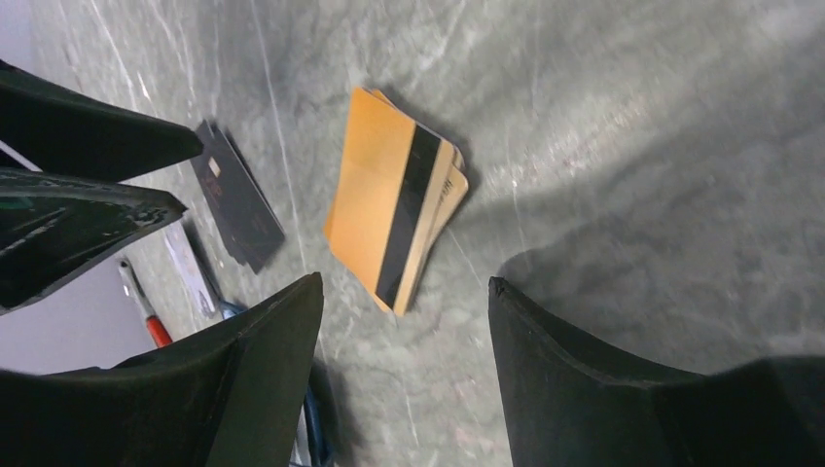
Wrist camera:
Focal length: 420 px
gripper advance needed to reach the dark card at (250, 229): 0.097 m
